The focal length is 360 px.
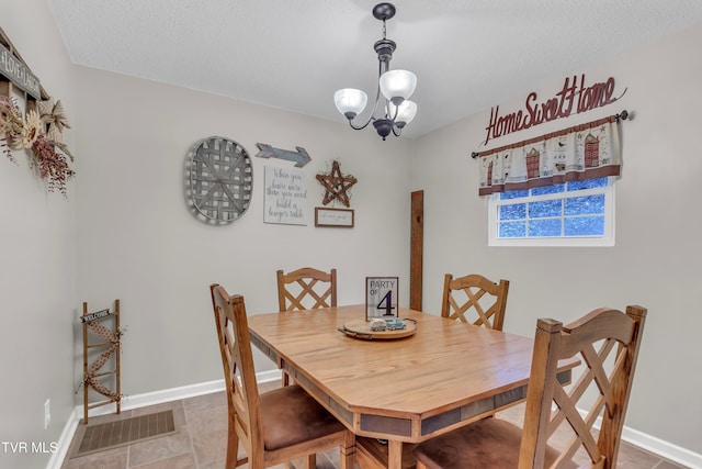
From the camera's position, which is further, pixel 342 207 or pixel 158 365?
pixel 342 207

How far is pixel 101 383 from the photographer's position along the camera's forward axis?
249cm

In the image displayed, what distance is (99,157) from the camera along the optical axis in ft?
8.24

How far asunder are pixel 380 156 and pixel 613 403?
311cm

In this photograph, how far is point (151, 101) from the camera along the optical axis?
2.69 meters

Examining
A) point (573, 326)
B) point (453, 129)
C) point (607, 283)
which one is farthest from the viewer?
point (453, 129)

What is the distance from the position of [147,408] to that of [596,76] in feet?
12.9

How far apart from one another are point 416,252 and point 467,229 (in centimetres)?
71

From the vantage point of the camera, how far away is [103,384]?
2500 millimetres

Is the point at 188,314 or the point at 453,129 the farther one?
the point at 453,129

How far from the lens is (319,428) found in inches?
54.2

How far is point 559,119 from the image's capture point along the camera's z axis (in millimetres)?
2627

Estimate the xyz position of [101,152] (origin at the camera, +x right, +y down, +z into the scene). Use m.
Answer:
(-1.77, -0.58, 2.52)

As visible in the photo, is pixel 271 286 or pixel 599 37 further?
pixel 271 286

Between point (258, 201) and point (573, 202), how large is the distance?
2490 mm

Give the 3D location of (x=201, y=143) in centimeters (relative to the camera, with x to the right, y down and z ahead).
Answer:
(-119, -72, 283)

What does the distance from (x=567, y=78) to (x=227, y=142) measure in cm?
264

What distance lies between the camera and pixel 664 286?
2.09 meters

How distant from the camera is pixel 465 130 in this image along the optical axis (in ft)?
11.2

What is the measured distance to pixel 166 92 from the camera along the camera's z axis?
2.74 metres

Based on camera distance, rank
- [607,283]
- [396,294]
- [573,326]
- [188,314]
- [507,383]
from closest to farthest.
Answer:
1. [573,326]
2. [507,383]
3. [396,294]
4. [607,283]
5. [188,314]

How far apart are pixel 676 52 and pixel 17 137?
10.9ft

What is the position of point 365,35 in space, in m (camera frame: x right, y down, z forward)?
(0.09, -1.17, 2.09)
